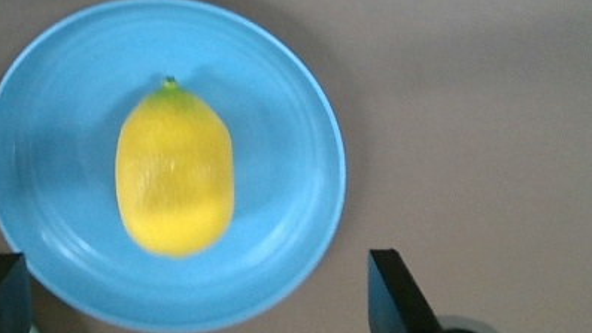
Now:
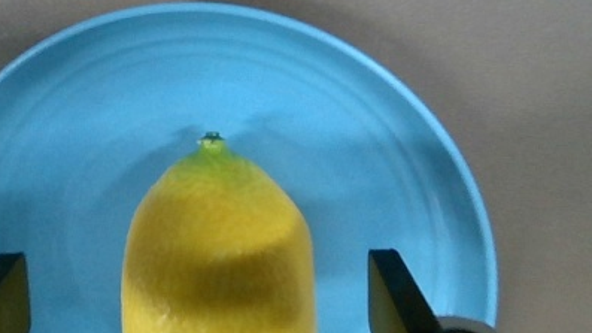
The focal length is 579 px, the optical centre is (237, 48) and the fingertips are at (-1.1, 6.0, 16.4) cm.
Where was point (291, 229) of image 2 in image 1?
[218, 135]
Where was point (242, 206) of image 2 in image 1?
[186, 121]
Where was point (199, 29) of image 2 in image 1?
[162, 12]
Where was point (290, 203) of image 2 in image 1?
[217, 120]
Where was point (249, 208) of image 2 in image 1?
[191, 122]
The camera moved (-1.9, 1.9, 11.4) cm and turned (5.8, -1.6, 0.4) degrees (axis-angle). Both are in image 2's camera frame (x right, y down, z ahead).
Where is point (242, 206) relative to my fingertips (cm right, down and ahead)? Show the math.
Same point in image 1: (186, 121)
Lens distortion: small
Corrected for the turn = (186, 121) rotated by (-5.8, 1.6, -0.4) degrees = (202, 182)
Disparity in x = 202 - 242 = -40 px
Pixels from centre = 202 - 237 = -35 px
Depth = (focal length * move right - pixels from centre * move ahead) / disparity = (579 * (-1.9) - (-35) * 11.4) / (-40) = (-1100.1 - (-399)) / (-40) = -701.1 / (-40) = 17.5 cm
Right of the camera = (x - centre x) * depth / focal length = (242 - 237) * 17.5 / 579 = 0.2 cm
Down from the camera = (y - centre y) * depth / focal length = (206 - 48) * 17.5 / 579 = 4.8 cm
From the fingertips = (right, down, depth) - fingertips = (0.2, 4.8, 17.5) - (-1.1, 6.0, 16.4) = (1.3, -1.2, 1.1) cm
Is that point where the fingertips would close? maybe
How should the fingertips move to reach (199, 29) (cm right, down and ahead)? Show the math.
Same point in image 1: (162, 12)
Lens distortion: small
Corrected for the turn = (162, 12) rotated by (-5.8, 1.6, -0.4) degrees = (178, 71)
Disparity in y = 71 - 29 = 42 px
Pixels from centre = 71 - 48 = 23 px
Depth = (focal length * move down - pixels from centre * move ahead) / disparity = (579 * 1.9 - 23 * 11.4) / 42 = (1100.1 - 262.2) / 42 = 837.9 / 42 = 19.9 cm
Right of the camera = (x - centre x) * depth / focal length = (199 - 237) * 19.9 / 579 = -1.3 cm
Down from the camera = (y - centre y) * depth / focal length = (29 - 48) * 19.9 / 579 = -0.7 cm
From the fingertips = (right, down, depth) - fingertips = (-1.3, -0.7, 19.9) - (-1.1, 6.0, 16.4) = (-0.2, -6.7, 3.5) cm
Is that point where the fingertips would close? no
